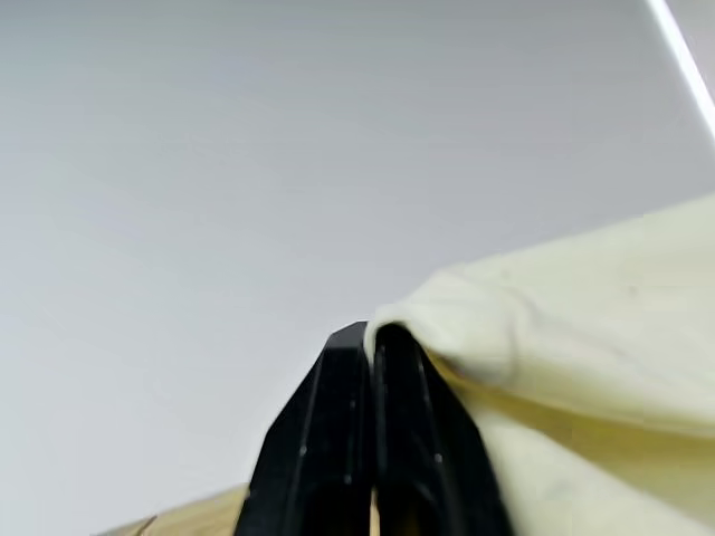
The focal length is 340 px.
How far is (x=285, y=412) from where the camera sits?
0.062 m

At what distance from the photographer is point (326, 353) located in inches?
2.81

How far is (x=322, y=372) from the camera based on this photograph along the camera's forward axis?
0.067 meters

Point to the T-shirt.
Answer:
(582, 335)
